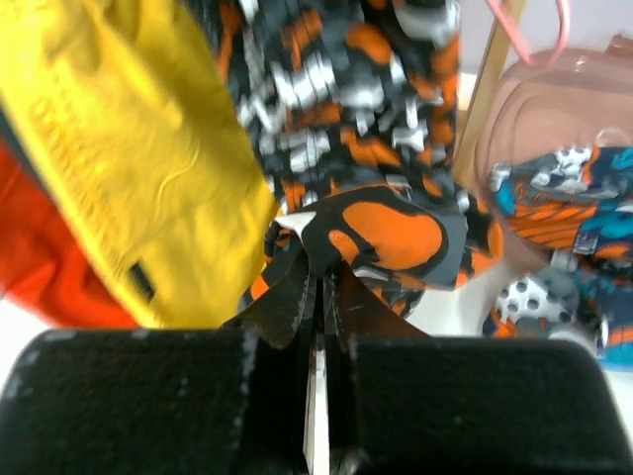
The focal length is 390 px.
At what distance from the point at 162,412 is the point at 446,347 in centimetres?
2.8

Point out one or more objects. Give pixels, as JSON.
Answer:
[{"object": "small dark tag", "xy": [141, 282]}]

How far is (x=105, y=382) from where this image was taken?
38 mm

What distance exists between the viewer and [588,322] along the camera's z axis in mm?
350

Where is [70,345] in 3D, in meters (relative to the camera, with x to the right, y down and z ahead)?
(-0.026, 0.012, 0.040)

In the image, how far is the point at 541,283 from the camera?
1.249 ft

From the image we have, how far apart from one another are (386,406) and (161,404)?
2.1 centimetres

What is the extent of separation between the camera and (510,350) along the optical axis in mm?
40

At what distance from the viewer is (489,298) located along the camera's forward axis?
0.481 m

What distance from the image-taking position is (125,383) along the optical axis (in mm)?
38

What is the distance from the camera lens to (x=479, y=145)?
422 mm

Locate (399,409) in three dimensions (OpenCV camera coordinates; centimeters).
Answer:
(0.7, 1.7, 3.8)

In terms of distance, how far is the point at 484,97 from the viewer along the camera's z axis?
385 mm

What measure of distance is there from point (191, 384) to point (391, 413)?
1.9 cm
